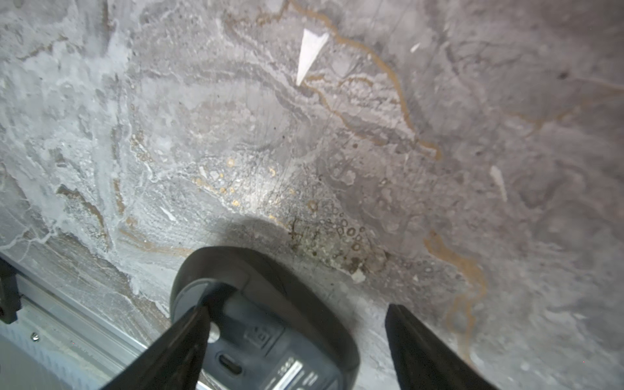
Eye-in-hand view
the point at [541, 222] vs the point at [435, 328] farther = point at [435, 328]
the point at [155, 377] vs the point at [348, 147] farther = point at [348, 147]
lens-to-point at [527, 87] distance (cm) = 7.1
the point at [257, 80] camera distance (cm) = 9.5
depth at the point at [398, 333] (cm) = 8.5
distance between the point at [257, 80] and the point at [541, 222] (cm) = 12.1
